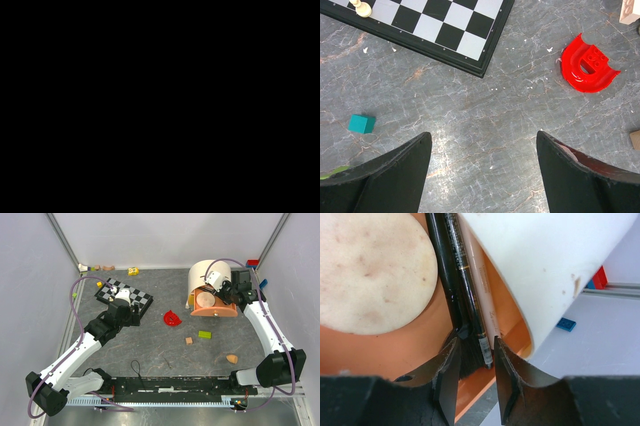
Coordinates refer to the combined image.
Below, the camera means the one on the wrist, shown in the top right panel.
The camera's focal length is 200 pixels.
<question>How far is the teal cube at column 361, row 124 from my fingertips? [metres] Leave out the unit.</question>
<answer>0.241</answer>
